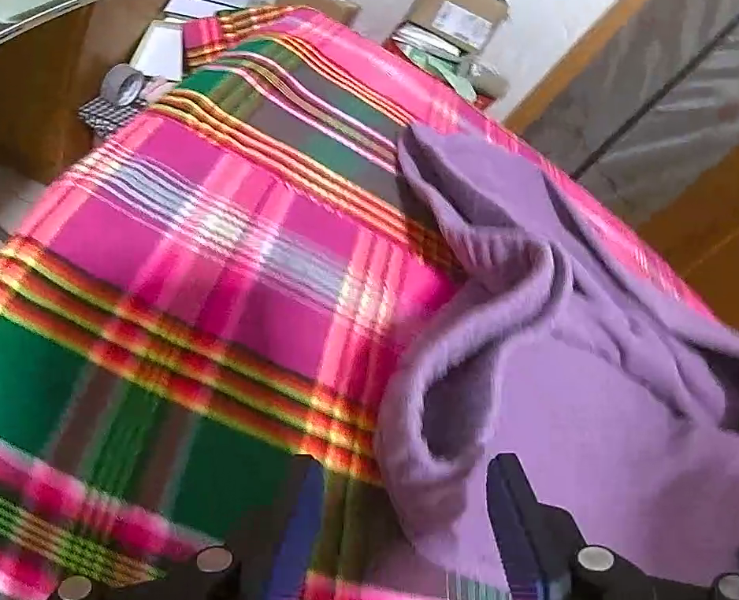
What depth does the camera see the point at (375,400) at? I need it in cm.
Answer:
Somewhere near 18.9 centimeters.
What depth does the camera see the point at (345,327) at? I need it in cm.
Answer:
Somewhere near 20.3 centimeters.
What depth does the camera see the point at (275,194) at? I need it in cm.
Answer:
Somewhere near 22.7 centimeters.
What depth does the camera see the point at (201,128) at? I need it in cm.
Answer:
Somewhere near 22.6 centimeters.
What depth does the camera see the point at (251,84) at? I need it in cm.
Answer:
Somewhere near 27.1 centimeters.
